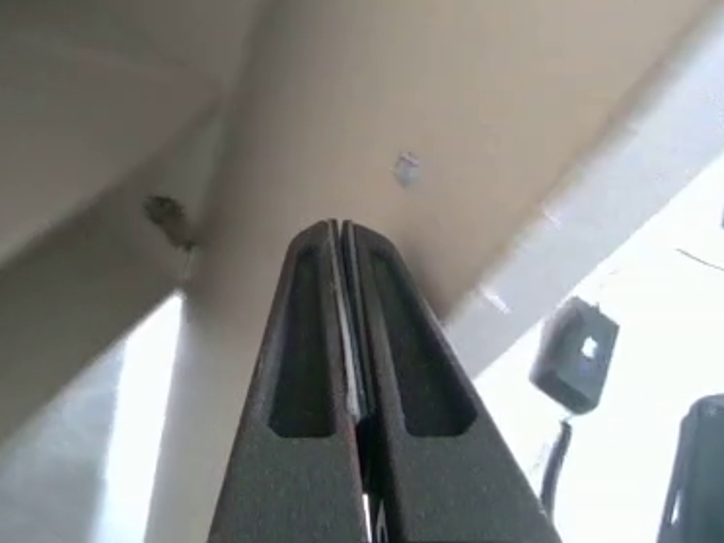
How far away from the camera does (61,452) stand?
0.704 metres

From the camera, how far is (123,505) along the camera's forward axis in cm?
69.7

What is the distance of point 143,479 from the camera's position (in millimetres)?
722

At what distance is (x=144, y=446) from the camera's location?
2.445 ft

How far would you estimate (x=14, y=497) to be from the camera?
2.145ft
